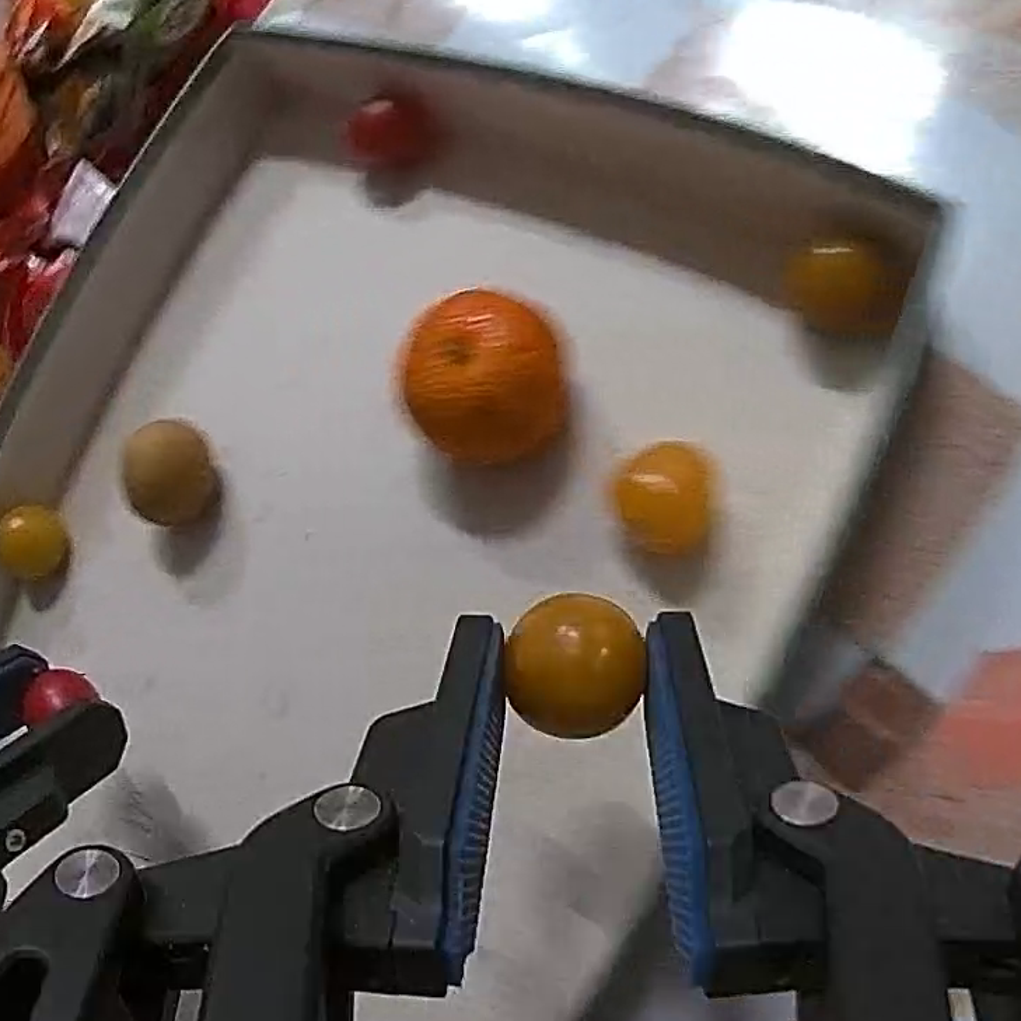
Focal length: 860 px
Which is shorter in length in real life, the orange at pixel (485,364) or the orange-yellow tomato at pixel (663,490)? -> the orange-yellow tomato
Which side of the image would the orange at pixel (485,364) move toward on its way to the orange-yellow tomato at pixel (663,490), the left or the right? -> right
